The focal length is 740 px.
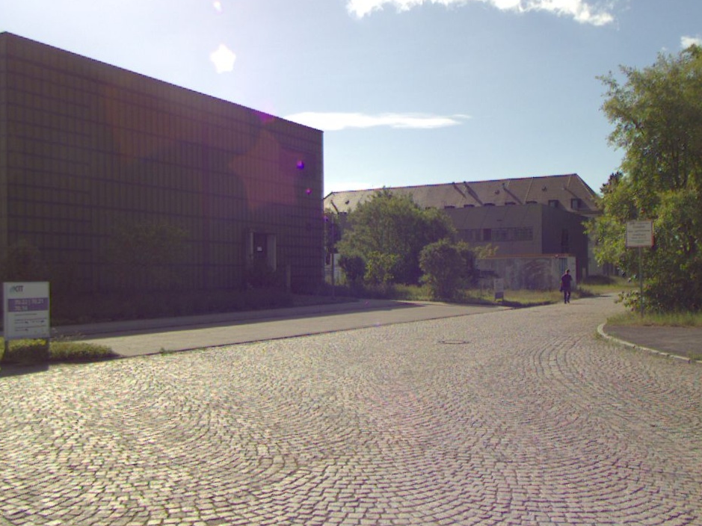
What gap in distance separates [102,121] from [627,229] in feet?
73.2

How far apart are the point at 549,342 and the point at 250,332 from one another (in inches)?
271

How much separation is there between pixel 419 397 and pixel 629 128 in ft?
60.0

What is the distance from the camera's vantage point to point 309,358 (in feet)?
42.0

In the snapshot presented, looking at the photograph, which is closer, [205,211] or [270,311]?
[270,311]

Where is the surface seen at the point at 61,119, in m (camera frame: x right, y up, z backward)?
(-11.96, 5.68, -30.49)

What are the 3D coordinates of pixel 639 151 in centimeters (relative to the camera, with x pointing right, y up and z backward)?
(933, 347, -2384)

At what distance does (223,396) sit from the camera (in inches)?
356

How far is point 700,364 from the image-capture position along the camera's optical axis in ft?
39.6

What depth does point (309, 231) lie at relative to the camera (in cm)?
4659

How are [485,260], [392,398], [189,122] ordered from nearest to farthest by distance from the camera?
[392,398] < [189,122] < [485,260]

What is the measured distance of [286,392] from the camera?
952 centimetres

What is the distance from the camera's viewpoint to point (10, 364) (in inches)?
476

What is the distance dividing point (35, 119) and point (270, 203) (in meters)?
16.0

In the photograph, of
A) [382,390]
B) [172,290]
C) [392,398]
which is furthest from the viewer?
[172,290]

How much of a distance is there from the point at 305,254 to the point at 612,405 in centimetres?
3809

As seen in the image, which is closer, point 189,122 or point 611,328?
point 611,328

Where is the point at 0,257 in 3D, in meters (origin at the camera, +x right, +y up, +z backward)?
(-10.82, 0.16, -22.72)

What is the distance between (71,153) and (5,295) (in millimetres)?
19222

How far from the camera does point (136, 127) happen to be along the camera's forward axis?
112 feet

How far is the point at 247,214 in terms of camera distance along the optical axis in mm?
41184

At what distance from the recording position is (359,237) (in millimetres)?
55718

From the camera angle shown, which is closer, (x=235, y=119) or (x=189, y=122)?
(x=189, y=122)
